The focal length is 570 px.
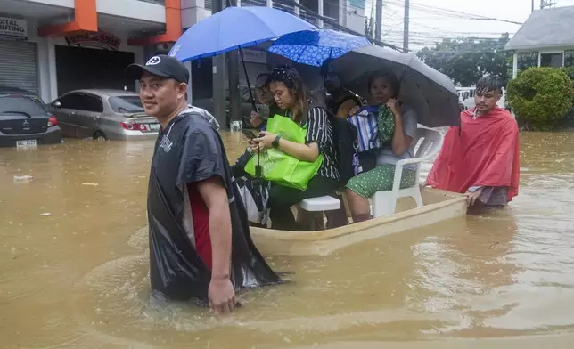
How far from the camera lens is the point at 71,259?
431cm

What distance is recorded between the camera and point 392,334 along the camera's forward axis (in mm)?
2883

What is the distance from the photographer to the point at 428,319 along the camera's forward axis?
3.06m

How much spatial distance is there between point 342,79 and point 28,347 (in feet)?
11.7

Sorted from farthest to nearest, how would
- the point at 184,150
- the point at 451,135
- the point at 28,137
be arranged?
the point at 28,137 > the point at 451,135 > the point at 184,150

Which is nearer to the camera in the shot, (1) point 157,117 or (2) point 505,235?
(1) point 157,117

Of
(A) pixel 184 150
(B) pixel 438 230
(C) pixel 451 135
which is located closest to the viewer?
(A) pixel 184 150

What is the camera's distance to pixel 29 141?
1234cm

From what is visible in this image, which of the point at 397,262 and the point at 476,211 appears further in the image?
the point at 476,211

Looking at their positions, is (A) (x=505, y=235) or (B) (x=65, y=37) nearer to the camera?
(A) (x=505, y=235)

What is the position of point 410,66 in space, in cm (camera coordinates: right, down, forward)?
(97, -85, 445)

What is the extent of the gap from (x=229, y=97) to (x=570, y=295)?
1461 cm

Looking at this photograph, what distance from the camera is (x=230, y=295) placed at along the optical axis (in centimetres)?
289

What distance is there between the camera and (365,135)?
189 inches

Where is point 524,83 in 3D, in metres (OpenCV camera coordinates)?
(7.95, -3.06, 18.97)

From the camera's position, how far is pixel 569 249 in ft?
14.5

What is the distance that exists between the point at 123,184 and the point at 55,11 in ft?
33.2

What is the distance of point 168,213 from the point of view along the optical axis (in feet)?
9.43

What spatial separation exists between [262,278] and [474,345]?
1252 millimetres

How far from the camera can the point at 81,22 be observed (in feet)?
51.8

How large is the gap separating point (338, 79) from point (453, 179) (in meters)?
1.68

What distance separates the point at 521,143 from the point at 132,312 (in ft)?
44.1

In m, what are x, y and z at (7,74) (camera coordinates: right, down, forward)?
(-8.26, -2.96, 16.75)
